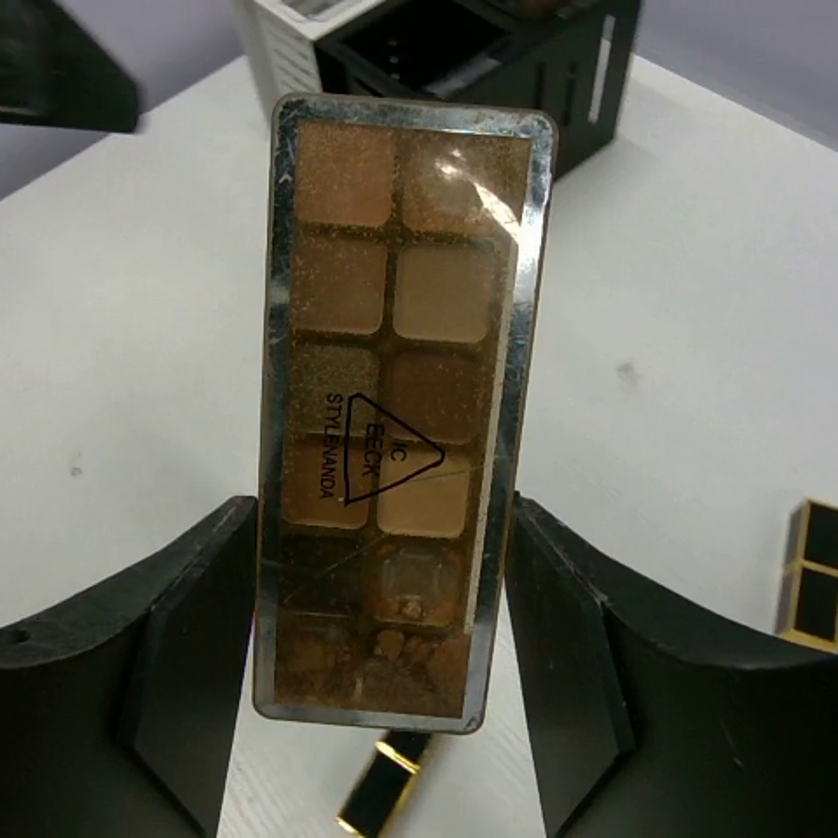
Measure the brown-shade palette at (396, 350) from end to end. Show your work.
Actual span ≈ 12.5 cm
Edges: (368, 724), (415, 106)
Apparent span = sqrt((415 - 368)^2 + (724 - 106)^2) = 620 px
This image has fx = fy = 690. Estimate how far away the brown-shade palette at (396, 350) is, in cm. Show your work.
Distance = focal length * actual span / apparent span = 690 * 12.5 / 620 = 13.9 cm
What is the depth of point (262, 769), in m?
0.339
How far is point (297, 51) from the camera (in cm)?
45.8
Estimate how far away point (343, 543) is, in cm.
14.0
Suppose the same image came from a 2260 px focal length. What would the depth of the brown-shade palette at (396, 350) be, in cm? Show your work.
Distance = focal length * actual span / apparent span = 2260 * 12.5 / 620 = 45.6 cm
